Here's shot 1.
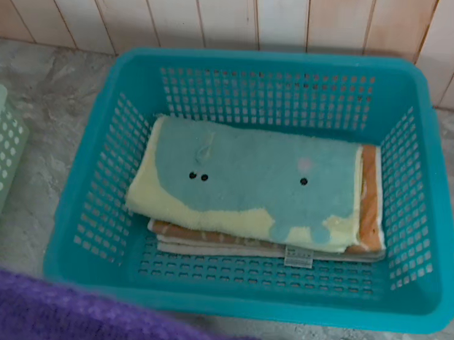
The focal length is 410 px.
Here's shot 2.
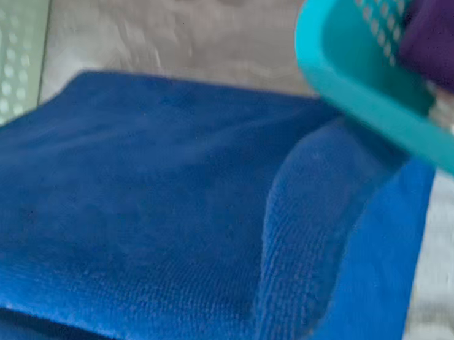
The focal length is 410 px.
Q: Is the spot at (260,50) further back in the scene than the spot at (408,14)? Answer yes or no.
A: yes
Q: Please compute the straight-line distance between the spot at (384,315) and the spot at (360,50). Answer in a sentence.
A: The distance is about 14.1 cm.
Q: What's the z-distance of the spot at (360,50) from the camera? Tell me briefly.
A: 21.8 cm from the camera.
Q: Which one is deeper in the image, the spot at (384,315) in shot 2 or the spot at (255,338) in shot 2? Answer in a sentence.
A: The spot at (384,315) in shot 2 is the farther one.
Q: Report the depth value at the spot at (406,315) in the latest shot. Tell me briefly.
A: 25.3 cm or so.
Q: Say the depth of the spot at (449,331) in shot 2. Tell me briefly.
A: Roughly 24.3 cm from the viewpoint.
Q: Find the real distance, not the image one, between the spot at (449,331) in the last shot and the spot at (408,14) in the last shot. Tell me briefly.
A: Estimated: 18.0 cm.
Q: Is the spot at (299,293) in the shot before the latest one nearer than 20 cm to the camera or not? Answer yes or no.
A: no
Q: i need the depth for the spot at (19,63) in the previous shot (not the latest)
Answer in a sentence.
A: I'd say 63.6 cm.
